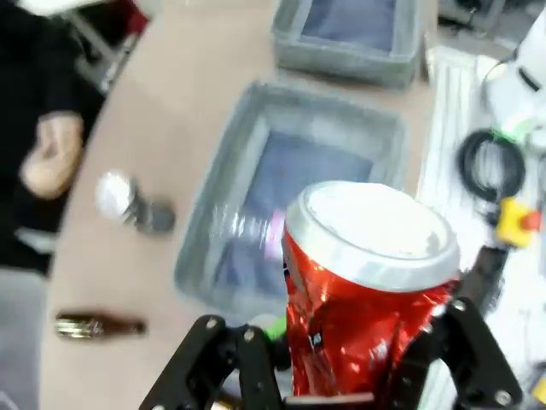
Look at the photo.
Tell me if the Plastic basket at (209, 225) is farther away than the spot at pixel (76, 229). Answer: No
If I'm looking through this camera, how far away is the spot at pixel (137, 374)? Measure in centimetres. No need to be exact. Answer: 42 cm
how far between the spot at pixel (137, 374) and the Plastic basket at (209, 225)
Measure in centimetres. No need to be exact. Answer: 28 cm
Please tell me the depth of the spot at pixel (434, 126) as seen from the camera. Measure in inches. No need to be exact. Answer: 22 in
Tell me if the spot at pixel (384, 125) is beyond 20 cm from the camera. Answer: Yes
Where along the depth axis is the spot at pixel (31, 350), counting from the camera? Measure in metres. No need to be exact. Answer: 1.44 m
